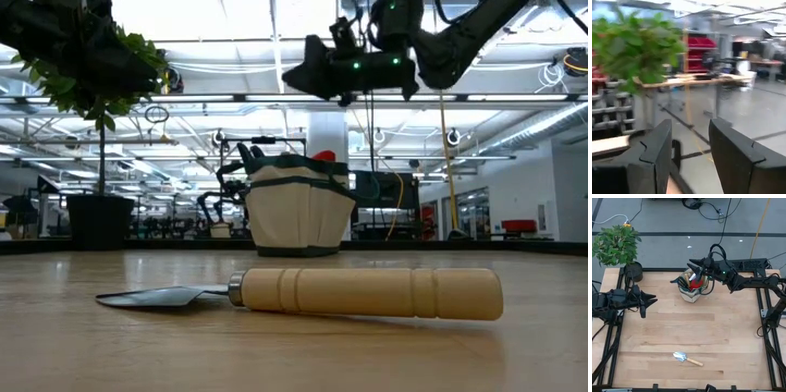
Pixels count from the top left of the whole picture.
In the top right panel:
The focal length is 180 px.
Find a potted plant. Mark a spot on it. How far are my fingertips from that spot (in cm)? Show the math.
Where the fingertips would meet: pixel (689, 125), depth ≈ 10.9 cm
Potted plant: pixel (639, 50), depth ≈ 36.7 cm
Forward = object depth − fingertip depth = 36.7 − 10.9 = 25.8 cm
Right of the fingertips ≈ -7.8 cm
Down from the fingertips ≈ -11.0 cm
Straight-line distance = √(forward² + right² + down²) = √(25.8² + (-7.8)² + (-11.0)²) = 29.1 cm
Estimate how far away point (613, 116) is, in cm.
217.0
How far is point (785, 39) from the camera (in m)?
5.20
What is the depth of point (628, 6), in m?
4.50
